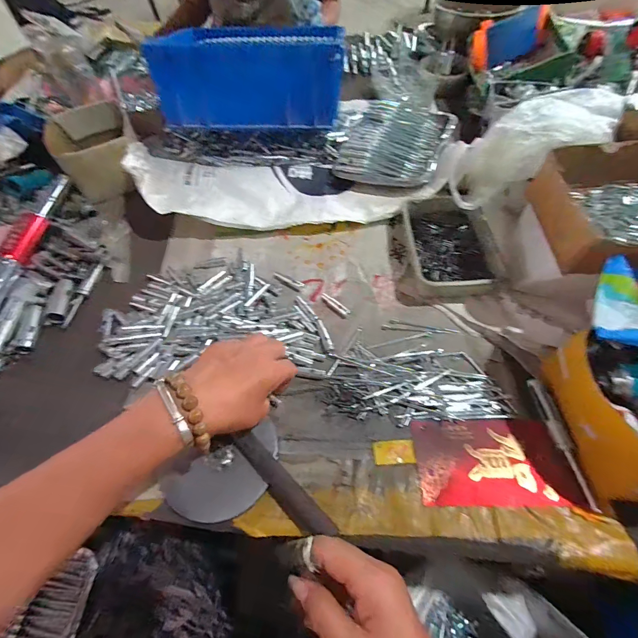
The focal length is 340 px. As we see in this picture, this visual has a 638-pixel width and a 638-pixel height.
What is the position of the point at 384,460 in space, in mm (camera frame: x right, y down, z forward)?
(71, 154, 370)

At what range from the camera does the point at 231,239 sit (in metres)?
0.573

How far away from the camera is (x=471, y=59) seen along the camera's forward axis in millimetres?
758

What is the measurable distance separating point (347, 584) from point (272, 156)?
0.683 m

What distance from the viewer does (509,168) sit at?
44.8 cm

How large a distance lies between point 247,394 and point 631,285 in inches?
15.17

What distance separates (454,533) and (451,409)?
0.125 metres

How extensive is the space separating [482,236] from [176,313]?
0.468m

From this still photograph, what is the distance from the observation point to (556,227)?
0.384 m

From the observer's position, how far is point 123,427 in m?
0.270

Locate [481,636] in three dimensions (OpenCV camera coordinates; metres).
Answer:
(0.336, 0.656, 0.698)

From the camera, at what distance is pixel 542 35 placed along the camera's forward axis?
743 millimetres

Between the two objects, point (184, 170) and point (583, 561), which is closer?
point (583, 561)

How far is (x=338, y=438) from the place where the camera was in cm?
38.8

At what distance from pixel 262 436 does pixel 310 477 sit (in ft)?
0.226

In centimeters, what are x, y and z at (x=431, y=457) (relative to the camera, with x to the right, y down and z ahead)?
(12.3, 15.2, 37.0)

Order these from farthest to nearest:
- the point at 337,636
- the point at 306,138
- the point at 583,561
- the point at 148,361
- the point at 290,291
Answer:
the point at 306,138, the point at 290,291, the point at 148,361, the point at 583,561, the point at 337,636

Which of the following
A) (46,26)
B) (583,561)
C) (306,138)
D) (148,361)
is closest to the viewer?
(583,561)

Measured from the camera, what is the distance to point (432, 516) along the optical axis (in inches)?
13.26

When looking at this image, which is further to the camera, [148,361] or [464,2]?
[464,2]

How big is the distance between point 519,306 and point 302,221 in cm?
35.4

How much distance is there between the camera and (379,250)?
0.544m
